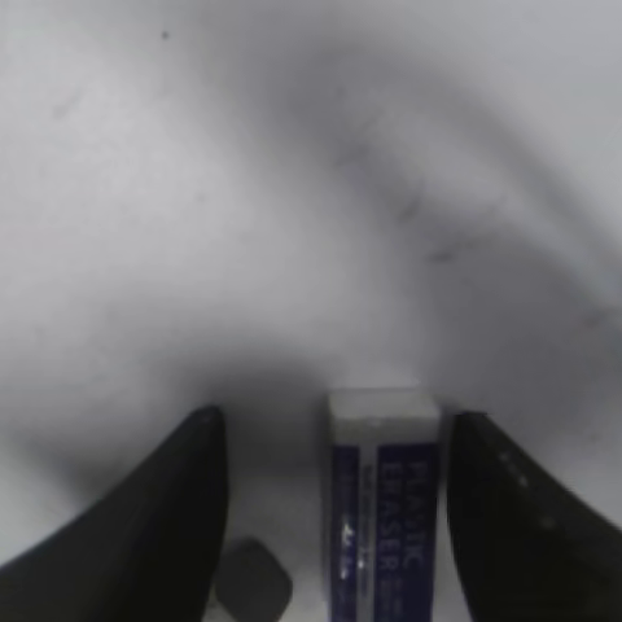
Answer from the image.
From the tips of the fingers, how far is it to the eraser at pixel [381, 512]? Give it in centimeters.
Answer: 1.1
